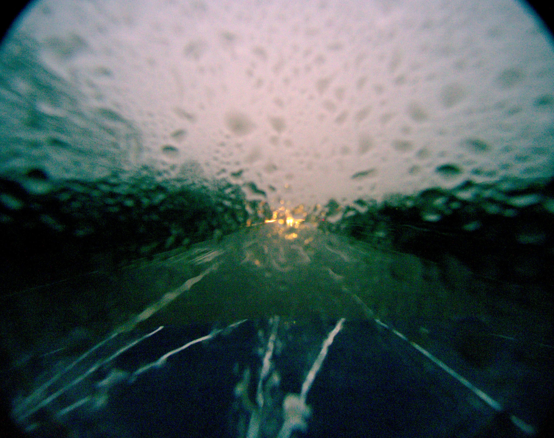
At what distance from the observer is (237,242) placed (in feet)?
50.2

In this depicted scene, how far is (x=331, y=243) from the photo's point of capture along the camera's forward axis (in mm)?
13088

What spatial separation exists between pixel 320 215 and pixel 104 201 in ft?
36.3

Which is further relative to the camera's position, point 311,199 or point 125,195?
point 125,195

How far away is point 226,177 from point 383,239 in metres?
64.2

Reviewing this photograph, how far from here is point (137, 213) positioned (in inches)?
1479

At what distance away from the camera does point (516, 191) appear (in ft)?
72.9

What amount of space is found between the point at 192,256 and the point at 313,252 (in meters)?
6.09

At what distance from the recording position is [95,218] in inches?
373

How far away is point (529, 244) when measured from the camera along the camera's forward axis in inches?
190

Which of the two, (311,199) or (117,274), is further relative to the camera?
(117,274)

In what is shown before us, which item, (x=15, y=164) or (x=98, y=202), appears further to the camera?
(x=15, y=164)

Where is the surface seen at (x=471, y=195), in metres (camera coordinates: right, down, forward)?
(27.76, -3.72, 27.94)

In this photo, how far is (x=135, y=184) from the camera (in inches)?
1470

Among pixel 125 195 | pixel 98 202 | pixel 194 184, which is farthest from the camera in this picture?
pixel 194 184

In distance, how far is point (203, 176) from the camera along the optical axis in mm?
61686

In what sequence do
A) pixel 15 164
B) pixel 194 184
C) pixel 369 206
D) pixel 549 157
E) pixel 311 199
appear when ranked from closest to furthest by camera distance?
1. pixel 311 199
2. pixel 15 164
3. pixel 549 157
4. pixel 369 206
5. pixel 194 184

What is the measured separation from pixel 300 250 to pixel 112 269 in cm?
819

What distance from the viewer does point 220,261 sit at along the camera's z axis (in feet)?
27.0

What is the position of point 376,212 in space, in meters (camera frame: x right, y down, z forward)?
(22.69, -1.94, 44.71)

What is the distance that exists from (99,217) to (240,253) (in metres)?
6.92

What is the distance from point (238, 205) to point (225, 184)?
1093 centimetres

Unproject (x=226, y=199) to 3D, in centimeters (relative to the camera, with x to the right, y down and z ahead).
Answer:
(-2085, -877, 7862)
